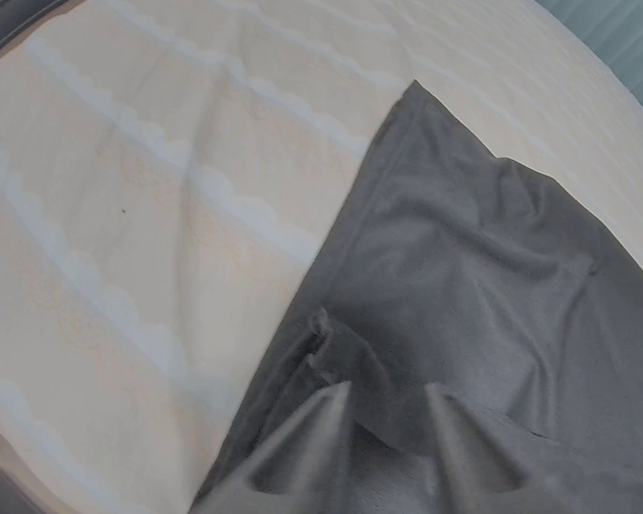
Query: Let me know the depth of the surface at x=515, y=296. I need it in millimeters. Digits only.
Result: 145
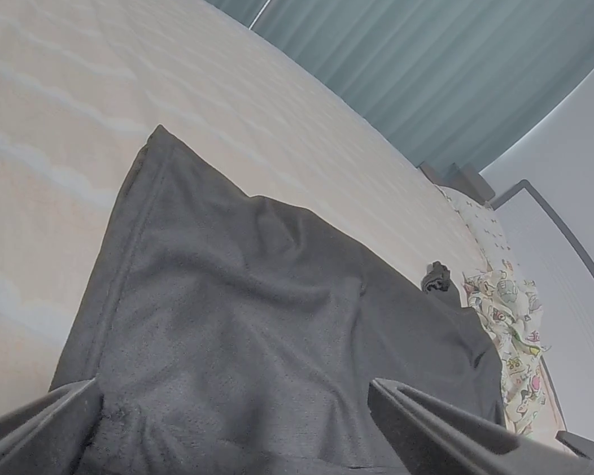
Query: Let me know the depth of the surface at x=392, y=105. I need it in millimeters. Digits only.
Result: 1610
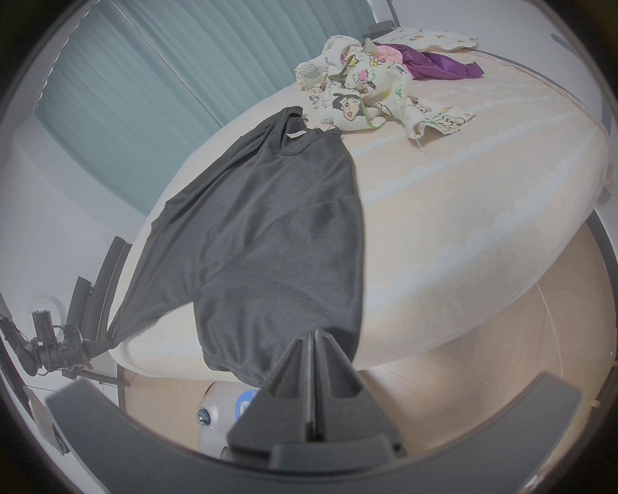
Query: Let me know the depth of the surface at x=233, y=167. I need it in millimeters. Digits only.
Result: 286
